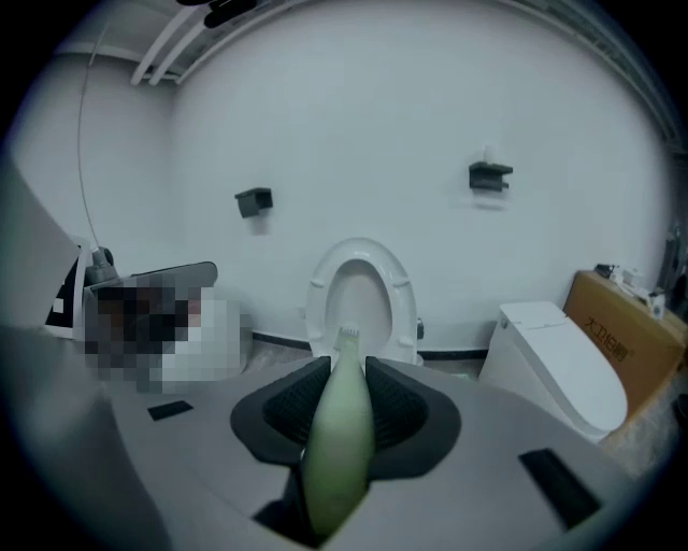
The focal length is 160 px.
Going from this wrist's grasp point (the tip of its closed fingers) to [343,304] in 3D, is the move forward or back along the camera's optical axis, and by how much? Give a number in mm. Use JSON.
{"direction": "forward", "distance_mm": 429}

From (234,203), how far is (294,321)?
854 millimetres

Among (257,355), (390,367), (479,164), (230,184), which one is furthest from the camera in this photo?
(257,355)

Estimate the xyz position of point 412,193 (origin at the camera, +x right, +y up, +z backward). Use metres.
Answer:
(0.283, 0.367, -0.634)

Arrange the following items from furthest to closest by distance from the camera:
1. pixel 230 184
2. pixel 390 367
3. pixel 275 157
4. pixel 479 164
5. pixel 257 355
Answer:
pixel 257 355 → pixel 230 184 → pixel 275 157 → pixel 479 164 → pixel 390 367

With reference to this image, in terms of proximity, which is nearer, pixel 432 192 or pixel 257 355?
pixel 432 192

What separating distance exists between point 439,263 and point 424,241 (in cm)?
13.3

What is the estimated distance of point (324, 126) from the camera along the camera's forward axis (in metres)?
0.59

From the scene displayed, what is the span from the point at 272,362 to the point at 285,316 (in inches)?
14.27

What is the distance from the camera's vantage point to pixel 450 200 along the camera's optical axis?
606 mm

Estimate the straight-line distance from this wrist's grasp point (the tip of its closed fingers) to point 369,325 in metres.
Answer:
0.44

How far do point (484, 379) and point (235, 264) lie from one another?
1699 mm

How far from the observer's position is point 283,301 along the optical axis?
1016mm

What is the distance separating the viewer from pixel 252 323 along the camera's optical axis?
1.19 metres

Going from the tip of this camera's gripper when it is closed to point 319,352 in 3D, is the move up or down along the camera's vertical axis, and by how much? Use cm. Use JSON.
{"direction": "down", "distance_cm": 20.9}

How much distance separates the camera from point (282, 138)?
64.0 centimetres

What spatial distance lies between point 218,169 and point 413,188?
1162 mm

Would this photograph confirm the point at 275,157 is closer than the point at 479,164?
No

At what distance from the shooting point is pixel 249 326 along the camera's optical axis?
1.21 metres

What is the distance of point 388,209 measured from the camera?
0.68 meters

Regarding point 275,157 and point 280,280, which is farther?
point 280,280

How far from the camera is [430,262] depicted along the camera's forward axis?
728 mm

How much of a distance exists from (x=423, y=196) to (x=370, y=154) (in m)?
0.30

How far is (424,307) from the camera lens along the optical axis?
0.82m

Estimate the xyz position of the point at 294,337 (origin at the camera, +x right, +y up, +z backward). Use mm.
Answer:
(-398, -450, -1132)

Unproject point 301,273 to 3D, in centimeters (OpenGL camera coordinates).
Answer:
(-26.2, 1.8, -90.3)

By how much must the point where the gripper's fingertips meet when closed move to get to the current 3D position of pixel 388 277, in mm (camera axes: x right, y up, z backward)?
(123, 53, -340)
